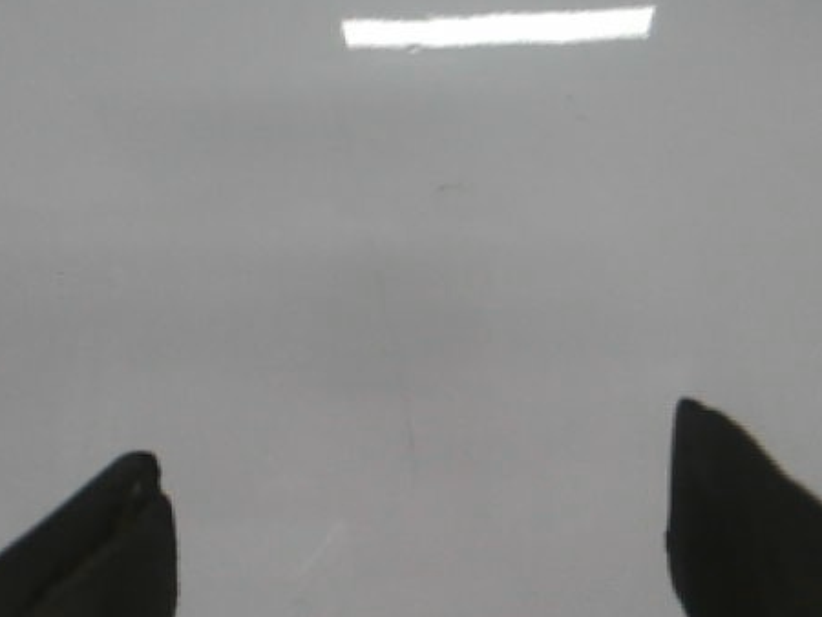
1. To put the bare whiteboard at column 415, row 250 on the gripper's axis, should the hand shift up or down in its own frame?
Down.
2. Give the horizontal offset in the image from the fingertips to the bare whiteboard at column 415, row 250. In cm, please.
0.2 centimeters to the left.
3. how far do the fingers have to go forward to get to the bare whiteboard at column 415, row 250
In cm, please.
21.7 centimeters.
